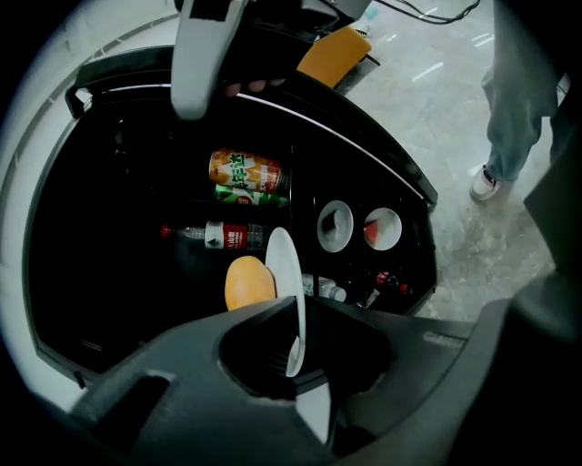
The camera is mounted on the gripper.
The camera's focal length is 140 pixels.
Q1. The spot at [267, 237] or the bun at [248, 282], farther from camera?
A. the spot at [267, 237]
B. the bun at [248, 282]
A1. A

Q2. Please report the distance between the lens and the spot at [235, 163].
A. 9.4 cm
B. 4.7 cm
C. 19.0 cm
A2. C

Q3. Give me the range from the camera to the spot at [194, 242].
A. 26.6 cm
B. 7.1 cm
C. 13.7 cm
D. 3.7 cm
A3. A

Q4. The spot at [371, 245] — depth?
A. 45.8 cm
B. 80.5 cm
C. 248.2 cm
D. 141.3 cm
A4. A

Q5. Which is closest to the camera between the spot at [235, 153] and the spot at [396, 226]?
A. the spot at [235, 153]
B. the spot at [396, 226]
A5. A

Q6. What distance is there between the spot at [267, 237] and the bun at [248, 282]?
A. 19.7 cm
B. 9.1 cm
C. 29.0 cm
D. 13.4 cm
A6. A

Q7. Tell me the distance between the spot at [194, 242] and the spot at [235, 163].
A. 19.8 cm
B. 9.8 cm
C. 2.4 cm
D. 4.9 cm
A7. A

Q8. Distance of the spot at [340, 226] from the lens?
A. 11.5 cm
B. 16.8 cm
C. 36.1 cm
D. 24.6 cm
A8. C

